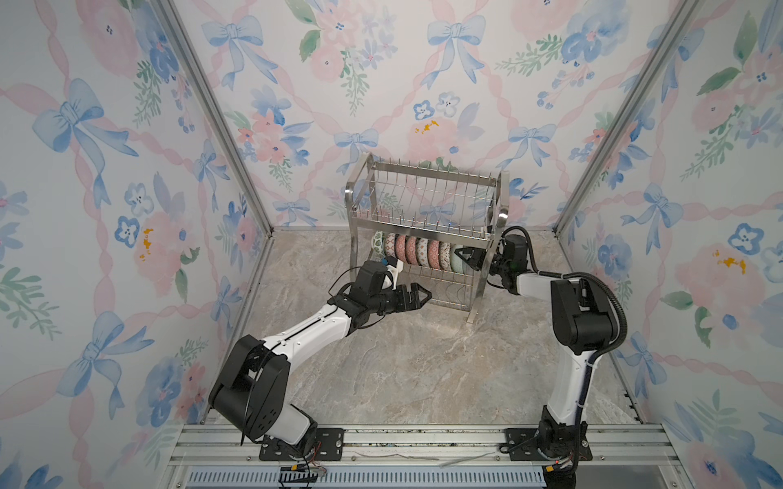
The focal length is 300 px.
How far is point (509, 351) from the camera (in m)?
0.915
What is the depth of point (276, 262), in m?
1.127
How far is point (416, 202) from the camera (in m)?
1.112
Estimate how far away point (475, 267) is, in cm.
91.7
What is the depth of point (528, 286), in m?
0.744
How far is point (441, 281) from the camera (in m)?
1.042
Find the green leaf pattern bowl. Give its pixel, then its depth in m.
(377, 254), 1.042 m
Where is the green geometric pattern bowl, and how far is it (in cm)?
(422, 243), 101.7 cm
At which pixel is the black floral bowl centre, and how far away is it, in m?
(400, 241), 1.023 m
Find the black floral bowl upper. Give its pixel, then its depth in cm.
(434, 257), 99.9 cm
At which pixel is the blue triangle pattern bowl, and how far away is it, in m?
(390, 238), 1.027 m
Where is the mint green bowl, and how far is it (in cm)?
(458, 265), 99.1 cm
